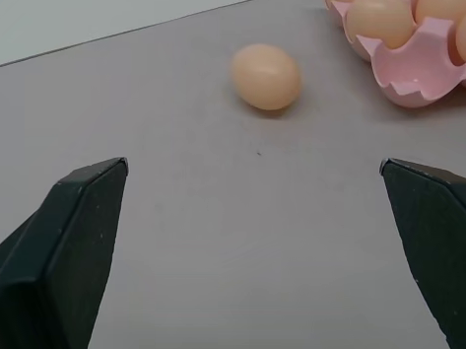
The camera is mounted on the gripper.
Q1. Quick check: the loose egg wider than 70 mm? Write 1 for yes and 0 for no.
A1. 0

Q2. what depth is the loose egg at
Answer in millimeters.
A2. I'd say 230 mm.

